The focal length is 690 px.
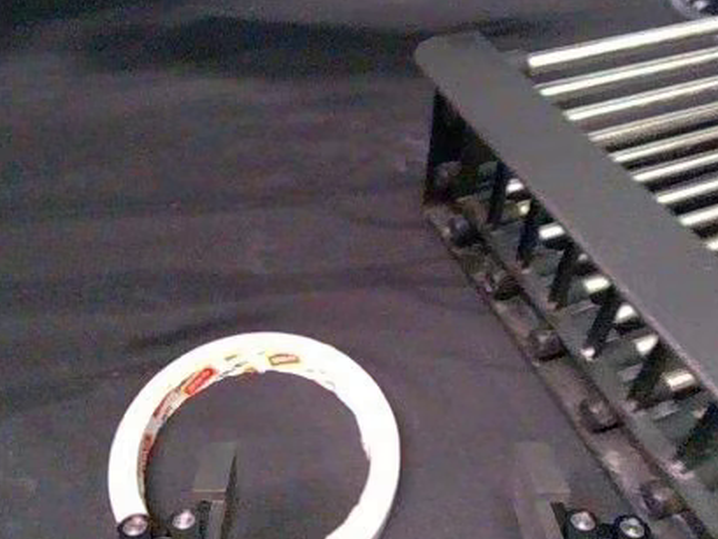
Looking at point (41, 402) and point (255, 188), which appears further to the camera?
point (255, 188)

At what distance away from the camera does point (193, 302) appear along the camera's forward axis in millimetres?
276

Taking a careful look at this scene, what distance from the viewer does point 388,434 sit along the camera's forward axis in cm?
22.4

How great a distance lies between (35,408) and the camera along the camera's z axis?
0.240 meters

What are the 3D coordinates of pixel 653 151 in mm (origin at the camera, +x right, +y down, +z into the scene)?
(143, -57, 334)

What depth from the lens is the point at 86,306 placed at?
0.273 m

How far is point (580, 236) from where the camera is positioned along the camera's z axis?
0.588ft

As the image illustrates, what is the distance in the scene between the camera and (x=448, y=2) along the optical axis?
1.553 feet

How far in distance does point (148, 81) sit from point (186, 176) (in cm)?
9.7

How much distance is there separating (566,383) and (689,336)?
89mm

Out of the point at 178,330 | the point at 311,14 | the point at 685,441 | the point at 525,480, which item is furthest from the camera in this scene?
the point at 311,14

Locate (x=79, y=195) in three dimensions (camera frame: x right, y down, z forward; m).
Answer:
(-0.131, -0.035, 0.321)

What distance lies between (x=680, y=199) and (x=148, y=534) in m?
0.267

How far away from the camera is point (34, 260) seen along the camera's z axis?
29.0cm

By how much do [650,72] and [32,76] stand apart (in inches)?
13.14

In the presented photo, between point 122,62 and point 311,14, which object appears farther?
point 311,14

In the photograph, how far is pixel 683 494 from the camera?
0.198 meters

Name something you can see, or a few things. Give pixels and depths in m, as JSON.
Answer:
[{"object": "white tape", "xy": [255, 469], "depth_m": 0.226}]
